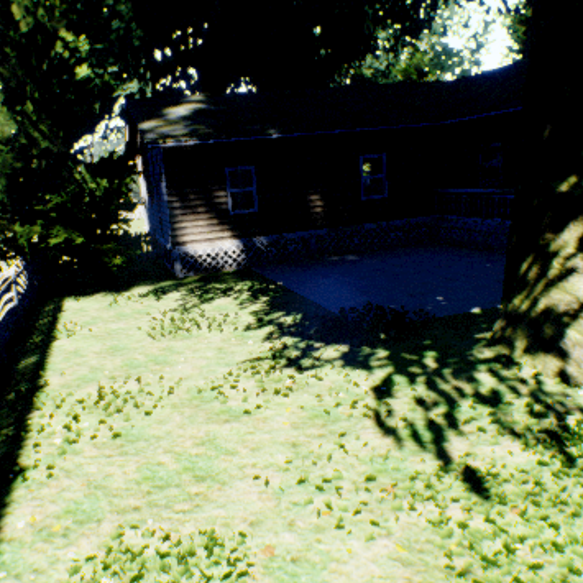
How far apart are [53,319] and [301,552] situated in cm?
1067

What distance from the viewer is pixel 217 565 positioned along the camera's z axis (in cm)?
459

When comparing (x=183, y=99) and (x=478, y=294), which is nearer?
(x=478, y=294)

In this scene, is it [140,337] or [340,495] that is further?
[140,337]

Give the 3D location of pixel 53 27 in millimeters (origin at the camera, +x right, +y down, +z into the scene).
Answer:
(-6666, -7403, 13703)

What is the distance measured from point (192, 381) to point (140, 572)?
4318 mm

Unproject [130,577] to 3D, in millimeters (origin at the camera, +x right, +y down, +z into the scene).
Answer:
(-1389, 2438, 4446)

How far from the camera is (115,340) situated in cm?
1107

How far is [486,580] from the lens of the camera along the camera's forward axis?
174 inches

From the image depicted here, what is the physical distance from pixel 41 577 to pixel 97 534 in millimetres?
631

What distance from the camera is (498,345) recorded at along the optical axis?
31.1ft

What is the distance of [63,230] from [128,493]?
1049 cm

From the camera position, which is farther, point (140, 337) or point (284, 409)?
point (140, 337)

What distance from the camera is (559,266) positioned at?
8.35 metres

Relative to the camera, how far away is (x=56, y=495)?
563cm

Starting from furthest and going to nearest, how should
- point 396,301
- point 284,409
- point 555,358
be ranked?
point 396,301 > point 555,358 > point 284,409

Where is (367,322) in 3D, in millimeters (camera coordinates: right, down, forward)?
(1502, 633, 11214)

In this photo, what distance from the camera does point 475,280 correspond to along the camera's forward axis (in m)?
14.6

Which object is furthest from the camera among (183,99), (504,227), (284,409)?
(183,99)

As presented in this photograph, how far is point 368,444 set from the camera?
652 cm

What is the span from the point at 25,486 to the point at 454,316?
28.6 ft

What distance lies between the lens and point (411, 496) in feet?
18.1

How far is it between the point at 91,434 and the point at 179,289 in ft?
29.7
